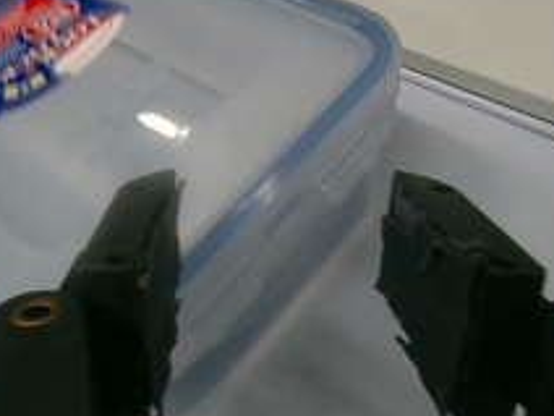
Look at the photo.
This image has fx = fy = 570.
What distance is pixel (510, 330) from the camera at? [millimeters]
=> 75
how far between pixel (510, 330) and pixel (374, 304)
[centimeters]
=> 10.1
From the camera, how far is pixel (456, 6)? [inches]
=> 8.9
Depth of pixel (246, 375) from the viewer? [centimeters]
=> 16.7
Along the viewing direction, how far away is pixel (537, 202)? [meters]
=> 0.189
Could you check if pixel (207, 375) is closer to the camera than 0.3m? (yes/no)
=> Yes
